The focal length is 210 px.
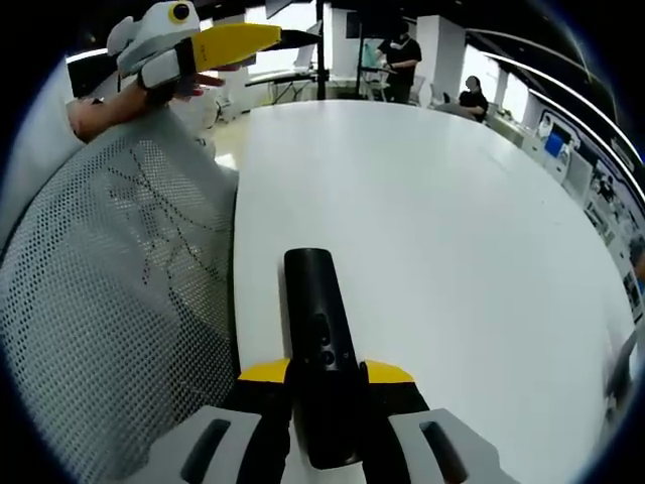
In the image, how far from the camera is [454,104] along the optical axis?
156.3 centimetres

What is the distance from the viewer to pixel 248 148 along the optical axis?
32.8cm

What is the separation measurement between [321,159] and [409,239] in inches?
7.06

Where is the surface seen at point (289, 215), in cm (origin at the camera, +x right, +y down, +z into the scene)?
(-3.5, -4.3, 20.9)

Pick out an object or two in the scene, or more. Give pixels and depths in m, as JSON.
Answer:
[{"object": "broad white worktop", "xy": [433, 233], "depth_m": 0.195}, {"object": "smooth white table", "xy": [455, 242], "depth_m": 0.188}, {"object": "black remote control", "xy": [320, 338], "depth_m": 0.108}]

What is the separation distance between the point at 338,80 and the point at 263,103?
1.812 meters

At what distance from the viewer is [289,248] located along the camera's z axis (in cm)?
18.3

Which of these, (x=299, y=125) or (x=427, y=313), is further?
(x=299, y=125)

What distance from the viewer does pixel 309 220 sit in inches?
8.05

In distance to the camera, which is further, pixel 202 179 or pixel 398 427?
pixel 202 179

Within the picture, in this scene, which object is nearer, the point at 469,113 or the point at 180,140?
the point at 180,140

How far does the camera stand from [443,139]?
39.7cm

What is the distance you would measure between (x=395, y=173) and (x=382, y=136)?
0.160 m

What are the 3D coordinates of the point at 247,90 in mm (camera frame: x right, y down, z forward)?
(-1236, -2684, 2447)

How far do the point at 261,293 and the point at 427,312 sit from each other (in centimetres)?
12.7

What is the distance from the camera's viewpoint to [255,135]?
14.72 inches

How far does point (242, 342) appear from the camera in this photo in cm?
13.1

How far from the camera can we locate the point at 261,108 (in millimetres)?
570
